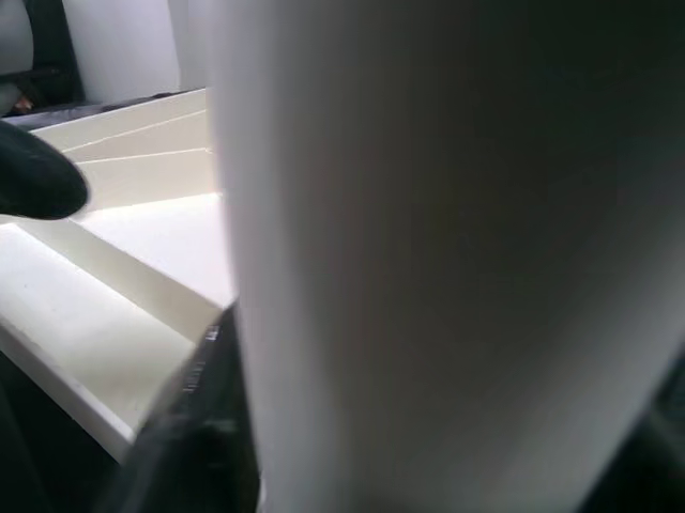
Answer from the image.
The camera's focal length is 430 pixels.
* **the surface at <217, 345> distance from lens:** 69 mm
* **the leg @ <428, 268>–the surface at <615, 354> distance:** 29 mm
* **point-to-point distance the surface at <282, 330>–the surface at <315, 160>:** 25 mm
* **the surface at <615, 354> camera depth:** 58 mm
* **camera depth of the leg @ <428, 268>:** 53 mm
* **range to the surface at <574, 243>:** 51 mm
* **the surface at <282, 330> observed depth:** 63 mm
